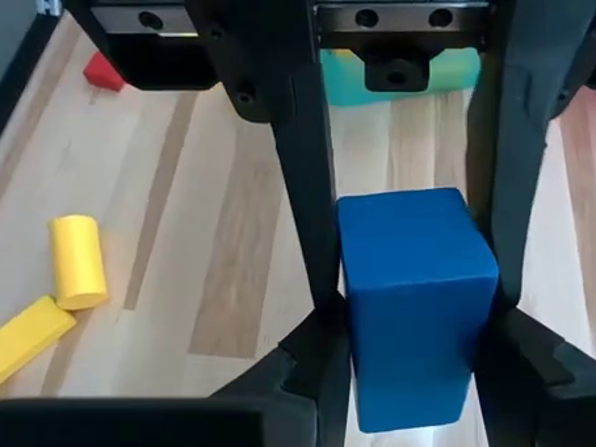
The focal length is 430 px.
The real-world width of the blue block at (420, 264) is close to 28 millimeters.
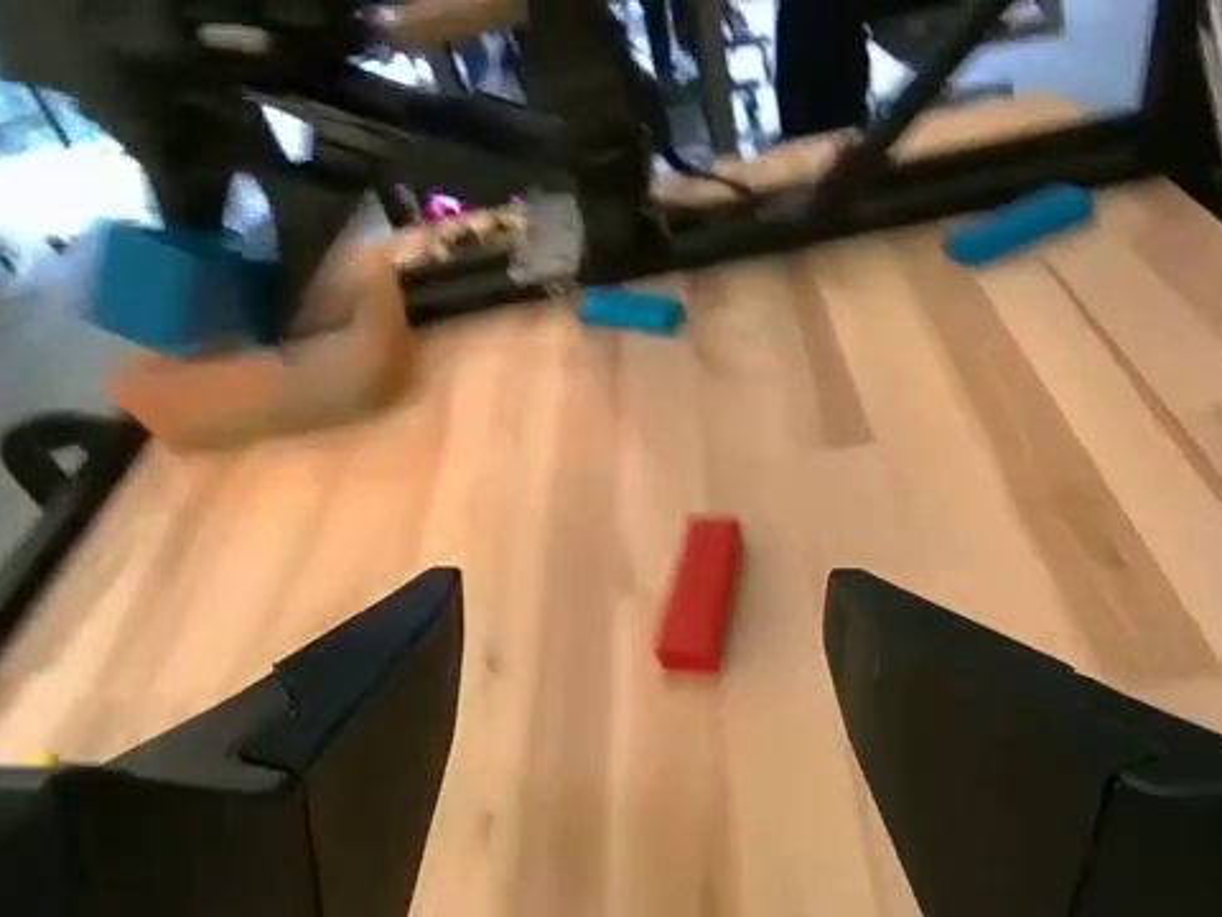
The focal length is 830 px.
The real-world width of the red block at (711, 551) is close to 28 millimeters.
